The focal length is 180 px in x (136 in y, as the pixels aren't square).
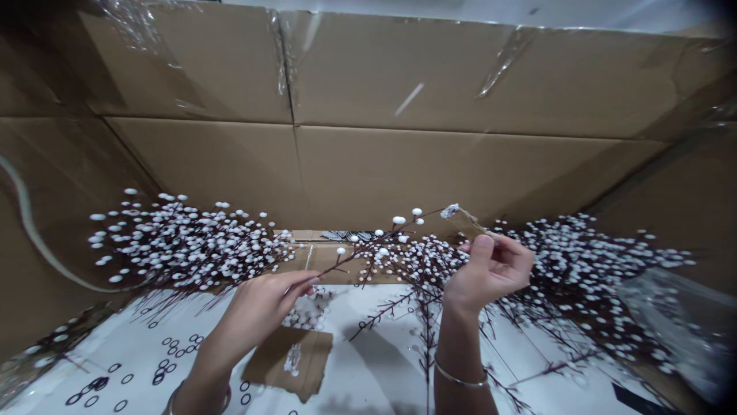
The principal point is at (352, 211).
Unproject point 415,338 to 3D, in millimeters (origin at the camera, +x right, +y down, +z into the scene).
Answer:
(128, 343, 369)

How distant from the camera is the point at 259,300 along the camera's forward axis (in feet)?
0.623

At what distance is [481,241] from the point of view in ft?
0.689

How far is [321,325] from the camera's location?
37.7 centimetres

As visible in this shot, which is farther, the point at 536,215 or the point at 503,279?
the point at 536,215

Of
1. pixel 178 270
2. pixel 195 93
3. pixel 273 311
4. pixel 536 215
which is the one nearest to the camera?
pixel 273 311

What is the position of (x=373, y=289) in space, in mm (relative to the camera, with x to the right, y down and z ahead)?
(53, 266, 466)

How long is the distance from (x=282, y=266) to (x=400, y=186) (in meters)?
0.431

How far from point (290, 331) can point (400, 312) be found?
0.782ft

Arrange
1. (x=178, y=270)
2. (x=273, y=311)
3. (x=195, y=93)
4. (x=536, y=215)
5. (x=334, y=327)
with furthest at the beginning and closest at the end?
(x=536, y=215)
(x=178, y=270)
(x=334, y=327)
(x=195, y=93)
(x=273, y=311)

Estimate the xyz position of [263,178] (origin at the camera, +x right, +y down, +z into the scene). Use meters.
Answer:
(-0.209, -0.101, 0.425)

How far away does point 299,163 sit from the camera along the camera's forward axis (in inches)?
15.70

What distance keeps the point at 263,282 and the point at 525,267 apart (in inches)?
11.19

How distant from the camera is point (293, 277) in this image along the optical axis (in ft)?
0.709

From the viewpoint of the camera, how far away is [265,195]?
1.508 feet

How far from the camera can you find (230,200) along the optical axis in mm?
468

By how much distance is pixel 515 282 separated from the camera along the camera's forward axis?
7.64 inches

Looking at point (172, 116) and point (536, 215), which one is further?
point (536, 215)

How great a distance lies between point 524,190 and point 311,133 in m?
0.571

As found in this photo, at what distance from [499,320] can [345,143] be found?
2.005ft

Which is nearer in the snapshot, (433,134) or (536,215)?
(433,134)

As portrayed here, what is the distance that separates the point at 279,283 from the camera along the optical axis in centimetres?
20.3

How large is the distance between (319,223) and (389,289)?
306 millimetres
